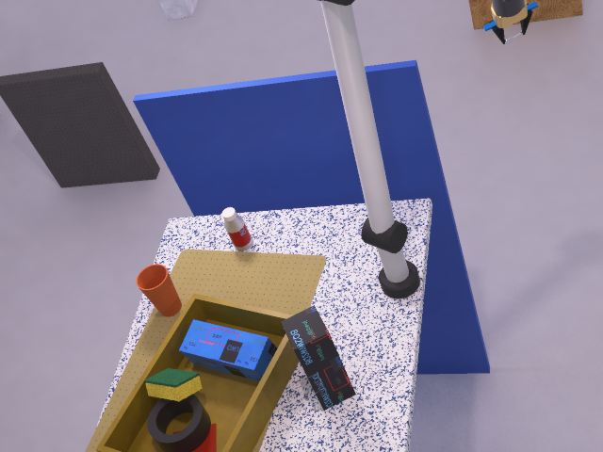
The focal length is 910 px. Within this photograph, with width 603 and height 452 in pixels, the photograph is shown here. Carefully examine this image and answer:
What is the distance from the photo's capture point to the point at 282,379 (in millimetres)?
1763

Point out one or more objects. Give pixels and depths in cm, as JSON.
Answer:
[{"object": "sponge", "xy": [173, 384], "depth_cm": 171.9}]

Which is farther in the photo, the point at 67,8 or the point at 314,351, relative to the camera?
the point at 67,8

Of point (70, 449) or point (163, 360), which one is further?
point (70, 449)

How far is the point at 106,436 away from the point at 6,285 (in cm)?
201.7

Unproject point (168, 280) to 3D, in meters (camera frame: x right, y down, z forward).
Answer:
(-0.282, 0.114, 1.932)

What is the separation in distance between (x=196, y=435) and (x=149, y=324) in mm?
358

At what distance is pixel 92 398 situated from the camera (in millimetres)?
3063

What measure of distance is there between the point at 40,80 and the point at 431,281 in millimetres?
1818

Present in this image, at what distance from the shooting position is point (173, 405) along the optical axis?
1.777 metres

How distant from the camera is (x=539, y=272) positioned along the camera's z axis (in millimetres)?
2897

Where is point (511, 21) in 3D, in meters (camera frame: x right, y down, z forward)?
(0.416, -0.407, 1.817)

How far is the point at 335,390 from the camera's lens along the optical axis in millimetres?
1694

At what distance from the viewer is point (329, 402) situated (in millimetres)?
1710

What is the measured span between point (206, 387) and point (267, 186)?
0.604 m

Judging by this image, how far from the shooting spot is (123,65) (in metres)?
4.433

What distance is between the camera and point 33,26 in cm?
496.1

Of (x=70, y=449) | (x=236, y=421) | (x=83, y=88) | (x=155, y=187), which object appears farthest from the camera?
(x=155, y=187)
